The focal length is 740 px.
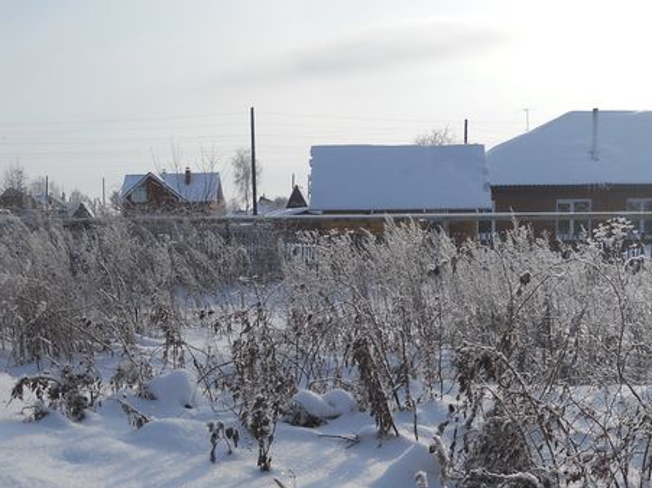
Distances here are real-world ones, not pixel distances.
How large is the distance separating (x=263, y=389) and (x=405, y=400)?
2.71ft

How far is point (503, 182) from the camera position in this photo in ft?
92.8

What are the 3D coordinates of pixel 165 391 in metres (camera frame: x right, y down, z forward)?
(-0.82, 0.76, 3.73)

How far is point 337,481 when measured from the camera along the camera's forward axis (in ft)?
8.71

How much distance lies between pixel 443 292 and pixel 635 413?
225 cm

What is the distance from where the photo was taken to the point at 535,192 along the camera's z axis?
1122 inches

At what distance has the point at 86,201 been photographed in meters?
10.2

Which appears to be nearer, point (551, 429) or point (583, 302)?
point (551, 429)

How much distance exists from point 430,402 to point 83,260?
4.49 metres

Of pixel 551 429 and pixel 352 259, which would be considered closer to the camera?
pixel 551 429

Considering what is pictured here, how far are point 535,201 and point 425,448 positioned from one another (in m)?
27.0

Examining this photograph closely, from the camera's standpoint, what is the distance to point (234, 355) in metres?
3.71

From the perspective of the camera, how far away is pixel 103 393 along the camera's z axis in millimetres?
3721

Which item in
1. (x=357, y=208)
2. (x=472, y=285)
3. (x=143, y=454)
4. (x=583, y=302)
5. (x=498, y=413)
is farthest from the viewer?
(x=357, y=208)

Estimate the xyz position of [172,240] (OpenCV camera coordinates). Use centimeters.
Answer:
(-175, -3, 842)

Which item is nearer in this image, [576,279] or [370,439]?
[370,439]

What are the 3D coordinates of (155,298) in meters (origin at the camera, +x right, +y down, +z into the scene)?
(-1.31, 0.42, 5.61)

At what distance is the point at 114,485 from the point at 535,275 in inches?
108

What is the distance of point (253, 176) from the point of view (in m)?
31.9

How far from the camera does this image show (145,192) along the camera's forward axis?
3606cm

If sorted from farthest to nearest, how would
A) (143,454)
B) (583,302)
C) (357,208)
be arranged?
(357,208) > (583,302) > (143,454)

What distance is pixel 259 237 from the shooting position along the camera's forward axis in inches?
375

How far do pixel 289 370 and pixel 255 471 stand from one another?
1.23 m
